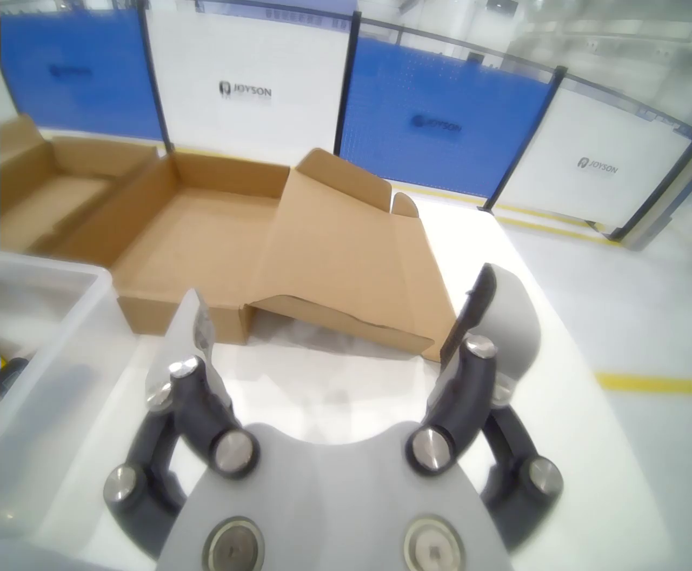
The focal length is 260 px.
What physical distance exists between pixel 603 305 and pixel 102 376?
2.763 metres

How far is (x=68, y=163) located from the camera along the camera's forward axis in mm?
451

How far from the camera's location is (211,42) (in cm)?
175.8

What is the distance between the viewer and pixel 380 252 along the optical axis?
39.7 cm

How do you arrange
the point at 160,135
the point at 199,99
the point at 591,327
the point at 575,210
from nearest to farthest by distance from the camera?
the point at 591,327, the point at 199,99, the point at 160,135, the point at 575,210

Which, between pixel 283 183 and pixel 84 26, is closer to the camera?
pixel 283 183

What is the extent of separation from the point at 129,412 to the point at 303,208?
307 millimetres

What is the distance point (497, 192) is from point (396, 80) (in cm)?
138.4

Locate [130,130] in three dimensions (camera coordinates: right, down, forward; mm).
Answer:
(-1864, -1314, 2227)

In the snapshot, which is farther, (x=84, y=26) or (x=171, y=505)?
(x=84, y=26)

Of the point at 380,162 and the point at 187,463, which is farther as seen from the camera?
the point at 380,162

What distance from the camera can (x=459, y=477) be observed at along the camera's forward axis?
2.12 inches

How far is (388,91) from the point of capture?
1881 mm

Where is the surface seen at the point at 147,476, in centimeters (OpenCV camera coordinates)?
(-5.1, 5.3, 6.5)

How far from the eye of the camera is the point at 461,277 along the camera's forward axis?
0.426 meters

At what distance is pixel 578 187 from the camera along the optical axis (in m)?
2.363

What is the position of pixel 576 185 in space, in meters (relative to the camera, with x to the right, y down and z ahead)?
(2.293, -0.880, 2.341)

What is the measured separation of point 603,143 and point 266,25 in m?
2.887

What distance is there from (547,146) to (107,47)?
363.9 cm

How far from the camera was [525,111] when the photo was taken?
1936 millimetres

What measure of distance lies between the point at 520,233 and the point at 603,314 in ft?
3.051

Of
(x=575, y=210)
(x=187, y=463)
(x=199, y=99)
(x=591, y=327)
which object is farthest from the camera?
(x=575, y=210)

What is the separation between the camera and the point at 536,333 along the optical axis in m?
0.076
